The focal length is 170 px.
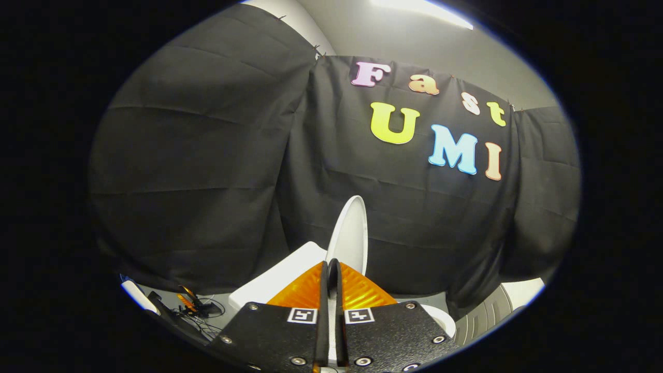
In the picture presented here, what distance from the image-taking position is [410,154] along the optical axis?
0.942m

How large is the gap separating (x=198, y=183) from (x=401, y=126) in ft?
3.846

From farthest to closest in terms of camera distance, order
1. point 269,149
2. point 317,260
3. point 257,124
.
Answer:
point 269,149 → point 257,124 → point 317,260

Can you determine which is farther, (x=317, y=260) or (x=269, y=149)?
(x=269, y=149)

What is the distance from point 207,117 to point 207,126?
4.5 centimetres

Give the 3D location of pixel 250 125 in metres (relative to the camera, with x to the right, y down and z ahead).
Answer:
(-0.425, -0.384, 0.701)

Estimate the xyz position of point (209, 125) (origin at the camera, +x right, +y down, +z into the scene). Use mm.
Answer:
(-527, -323, 502)

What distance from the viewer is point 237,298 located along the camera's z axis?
204mm

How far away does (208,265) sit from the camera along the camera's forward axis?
1.915ft

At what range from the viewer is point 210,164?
56.2cm

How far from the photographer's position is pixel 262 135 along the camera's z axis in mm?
787

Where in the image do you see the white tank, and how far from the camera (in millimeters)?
(279, 277), 312 millimeters

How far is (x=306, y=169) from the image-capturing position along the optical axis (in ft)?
3.295

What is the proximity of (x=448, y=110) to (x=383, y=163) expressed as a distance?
2.385ft

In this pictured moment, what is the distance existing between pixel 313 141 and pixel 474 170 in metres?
1.094

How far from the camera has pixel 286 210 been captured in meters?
1.038

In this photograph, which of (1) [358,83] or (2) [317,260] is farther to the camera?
(1) [358,83]

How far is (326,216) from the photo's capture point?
103.3cm
